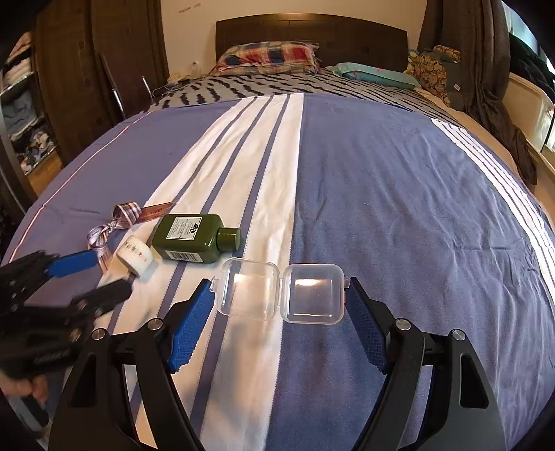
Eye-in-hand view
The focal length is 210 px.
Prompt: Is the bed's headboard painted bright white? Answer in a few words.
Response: No, it's dark brown

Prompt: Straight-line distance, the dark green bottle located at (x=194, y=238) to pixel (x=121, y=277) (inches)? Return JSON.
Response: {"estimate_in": 3.9}

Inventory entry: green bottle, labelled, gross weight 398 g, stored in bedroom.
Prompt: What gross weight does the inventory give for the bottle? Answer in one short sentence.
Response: The inventory lists its gross weight as 398 g.

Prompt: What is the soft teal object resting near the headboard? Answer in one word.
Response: Pillow

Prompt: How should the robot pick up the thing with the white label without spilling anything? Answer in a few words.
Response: Grip its body, keep cap closed

